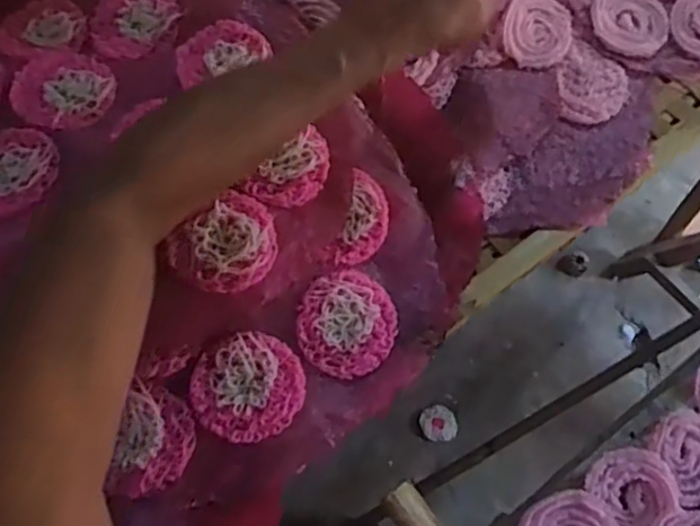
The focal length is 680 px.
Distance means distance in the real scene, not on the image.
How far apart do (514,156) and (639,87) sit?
0.460 feet

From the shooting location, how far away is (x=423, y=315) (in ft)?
1.76

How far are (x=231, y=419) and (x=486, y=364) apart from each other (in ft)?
3.43

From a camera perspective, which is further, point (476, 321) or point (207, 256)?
point (476, 321)

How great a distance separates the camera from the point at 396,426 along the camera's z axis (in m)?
1.44

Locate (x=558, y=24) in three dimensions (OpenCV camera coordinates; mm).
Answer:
(190, -217, 622)

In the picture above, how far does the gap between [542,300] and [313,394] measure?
1018mm

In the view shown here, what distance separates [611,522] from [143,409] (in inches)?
14.52

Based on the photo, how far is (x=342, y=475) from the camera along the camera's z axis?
4.500 ft

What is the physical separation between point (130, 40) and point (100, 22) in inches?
1.41

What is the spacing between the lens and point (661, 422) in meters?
0.56

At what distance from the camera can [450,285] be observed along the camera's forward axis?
0.55 m

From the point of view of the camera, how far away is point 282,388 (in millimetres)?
501

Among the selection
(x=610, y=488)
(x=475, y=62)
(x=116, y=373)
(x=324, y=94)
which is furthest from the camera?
(x=475, y=62)

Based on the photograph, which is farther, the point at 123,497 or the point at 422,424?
the point at 422,424

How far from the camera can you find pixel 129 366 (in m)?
0.34

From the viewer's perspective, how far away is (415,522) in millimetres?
576

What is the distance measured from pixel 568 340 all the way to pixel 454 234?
3.519ft

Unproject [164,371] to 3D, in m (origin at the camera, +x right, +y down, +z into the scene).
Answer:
(-0.134, 0.079, 0.493)

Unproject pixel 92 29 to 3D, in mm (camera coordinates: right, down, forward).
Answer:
(-221, -201, 589)

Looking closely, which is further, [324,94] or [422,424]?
[422,424]

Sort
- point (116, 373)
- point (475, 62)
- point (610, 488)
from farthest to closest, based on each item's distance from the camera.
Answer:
point (475, 62)
point (610, 488)
point (116, 373)

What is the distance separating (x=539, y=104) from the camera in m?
0.60
